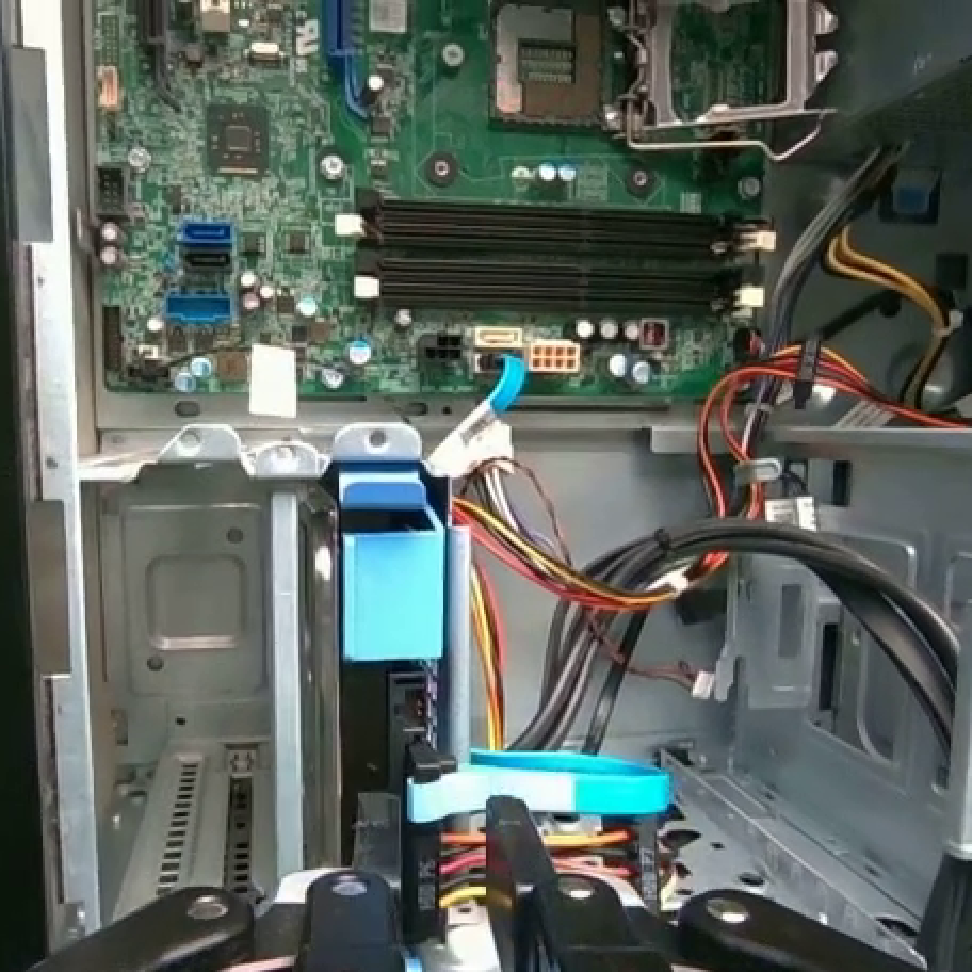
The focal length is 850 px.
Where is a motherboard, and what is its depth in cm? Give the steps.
Pixel: (391, 190)
Opposite edges: (94, 200), (759, 200)
Size in the image = 759 - 94 = 665 px
Physical size ≈ 24.4 cm
Depth = focal length · physical size / size in the image = 850 · 24.4 / 665 = 31.2 cm
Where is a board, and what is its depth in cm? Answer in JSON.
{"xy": [244, 139], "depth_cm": 29.2}
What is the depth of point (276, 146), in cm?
29.4
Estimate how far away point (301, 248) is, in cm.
29.6
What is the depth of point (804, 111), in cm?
29.4
